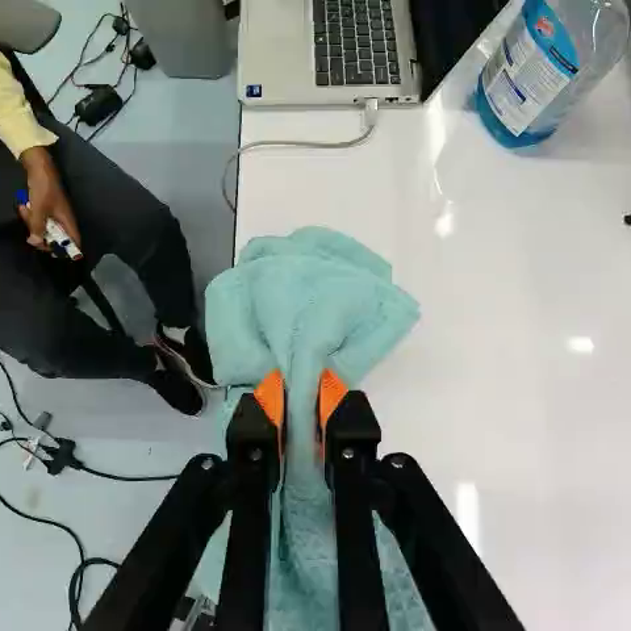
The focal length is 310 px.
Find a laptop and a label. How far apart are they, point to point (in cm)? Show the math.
Laptop: at (309, 53), depth ≈ 38.7 cm
Label: at (531, 66), depth ≈ 29.8 cm
Difference in the image plane ≈ 23.1 cm
Depth difference = 38.7 - 29.8 = 8.9 cm
Straight-line distance = √(difference in the image plane² + depth difference²) = √(23.1² + 8.9²) = 24.8 cm
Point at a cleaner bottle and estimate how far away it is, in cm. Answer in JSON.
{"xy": [561, 46], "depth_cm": 26.7}
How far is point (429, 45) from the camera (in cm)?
37.1
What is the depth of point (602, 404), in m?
0.31
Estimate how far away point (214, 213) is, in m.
1.22
